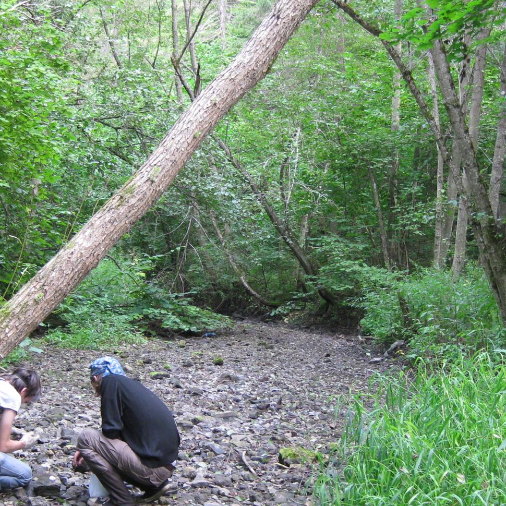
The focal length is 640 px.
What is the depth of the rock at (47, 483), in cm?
476.2
